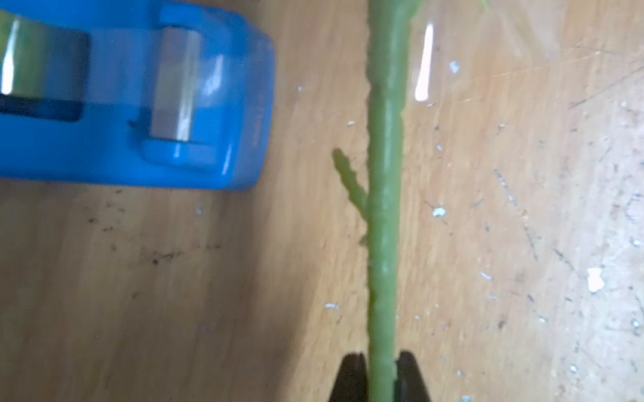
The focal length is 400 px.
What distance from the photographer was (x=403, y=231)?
13.6 centimetres

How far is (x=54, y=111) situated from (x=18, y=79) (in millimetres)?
10

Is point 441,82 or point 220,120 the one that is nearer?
point 220,120

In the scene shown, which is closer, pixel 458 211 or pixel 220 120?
pixel 220 120

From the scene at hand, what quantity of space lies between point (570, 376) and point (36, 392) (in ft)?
0.59

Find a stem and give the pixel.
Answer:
[383,156]

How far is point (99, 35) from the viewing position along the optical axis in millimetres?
106

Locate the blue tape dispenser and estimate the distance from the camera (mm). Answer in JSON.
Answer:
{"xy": [33, 133], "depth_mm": 108}

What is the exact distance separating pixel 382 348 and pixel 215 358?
0.277 feet

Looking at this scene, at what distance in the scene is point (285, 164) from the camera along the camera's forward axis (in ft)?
0.46

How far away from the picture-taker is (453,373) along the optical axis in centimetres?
13.8

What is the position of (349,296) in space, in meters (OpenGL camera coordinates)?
(0.010, -0.029, -0.140)

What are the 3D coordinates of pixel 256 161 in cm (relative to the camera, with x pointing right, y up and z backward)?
(-2.0, 1.2, -13.0)

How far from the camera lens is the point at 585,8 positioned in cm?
12.3

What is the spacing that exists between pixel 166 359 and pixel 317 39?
0.11 m

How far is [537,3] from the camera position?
0.12 meters

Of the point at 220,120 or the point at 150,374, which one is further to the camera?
the point at 150,374

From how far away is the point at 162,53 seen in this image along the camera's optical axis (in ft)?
0.32

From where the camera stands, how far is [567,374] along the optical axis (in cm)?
13.4
